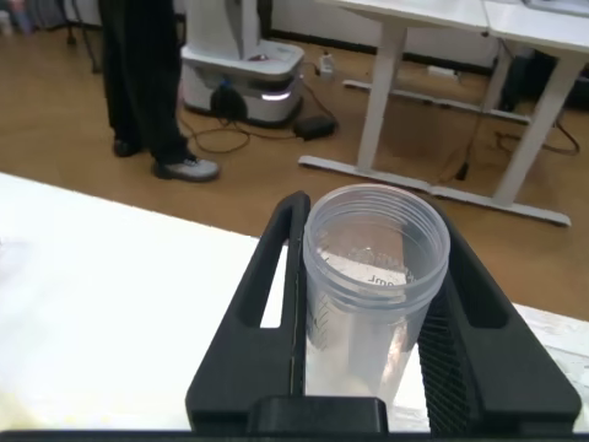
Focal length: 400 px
> Is pixel (231, 59) less than 1.2 m from the camera? (Y/N)
N
> Is pixel (295, 33) less than 2 m from the camera? (Y/N)
N
> Is pixel (169, 408) less than 0.6 m from the camera? (Y/N)
Y
> Is pixel (247, 119) less than 4 m from the camera? (Y/N)
Y
> Is pixel (85, 160) less than 0.8 m from the camera? (Y/N)
N
> Is pixel (518, 91) less than 4 m from the camera? (Y/N)
Y
> I'd like the distance from the camera to pixel (139, 158).
1.78 m
